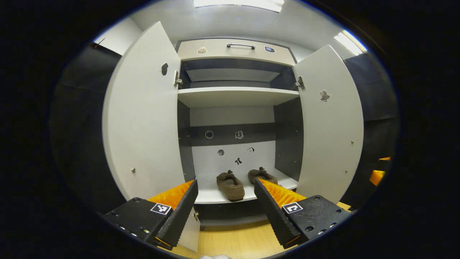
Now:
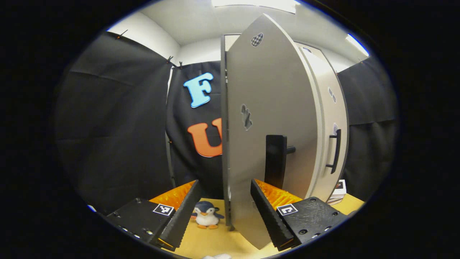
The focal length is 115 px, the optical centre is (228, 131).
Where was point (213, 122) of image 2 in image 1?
hidden
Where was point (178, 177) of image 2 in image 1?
hidden
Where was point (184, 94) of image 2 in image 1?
hidden
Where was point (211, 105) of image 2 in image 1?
hidden
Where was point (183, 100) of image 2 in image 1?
hidden
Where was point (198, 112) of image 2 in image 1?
hidden
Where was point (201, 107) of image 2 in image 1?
hidden
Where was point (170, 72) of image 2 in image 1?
hidden
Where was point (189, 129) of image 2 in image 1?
hidden
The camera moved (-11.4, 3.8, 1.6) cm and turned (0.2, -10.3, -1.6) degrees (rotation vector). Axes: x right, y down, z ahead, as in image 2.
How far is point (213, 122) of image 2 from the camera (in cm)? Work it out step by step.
In image 1: hidden, so can't triangulate
Depth: about 92.9 cm
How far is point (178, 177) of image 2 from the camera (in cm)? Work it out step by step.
In image 1: hidden, so can't triangulate
Depth: about 92.9 cm
